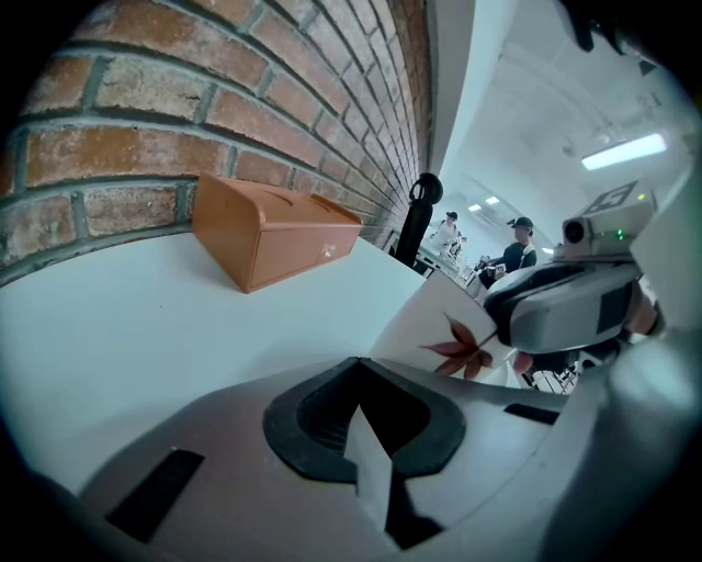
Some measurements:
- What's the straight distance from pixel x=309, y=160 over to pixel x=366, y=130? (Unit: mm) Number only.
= 211
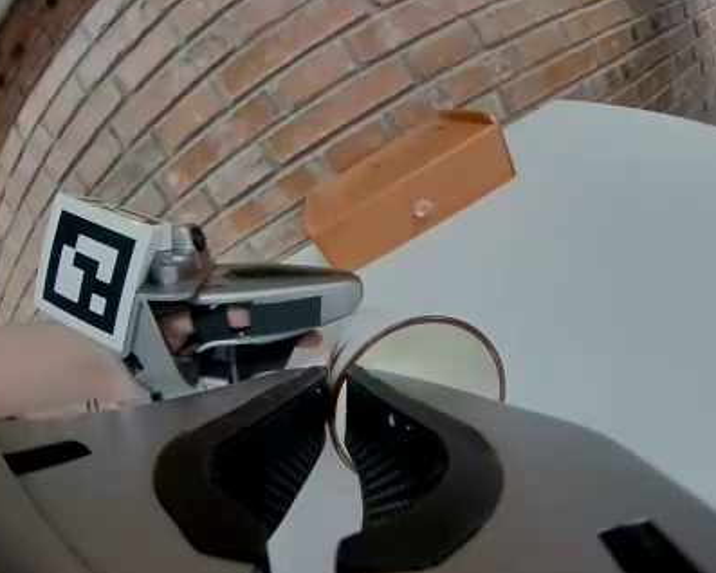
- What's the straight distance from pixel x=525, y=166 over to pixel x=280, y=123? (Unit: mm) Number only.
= 332
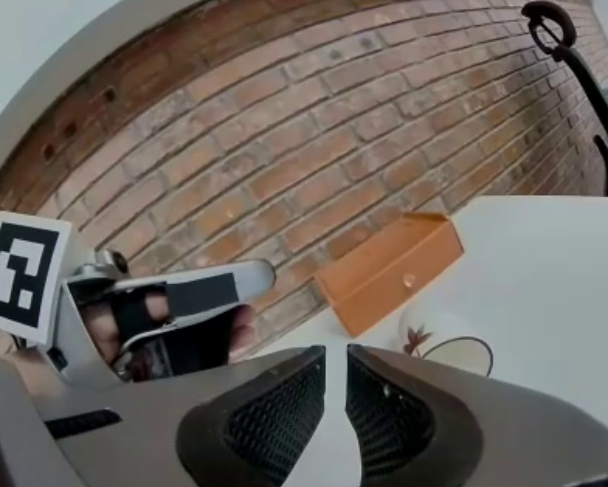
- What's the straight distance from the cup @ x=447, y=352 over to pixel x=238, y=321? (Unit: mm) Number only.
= 171
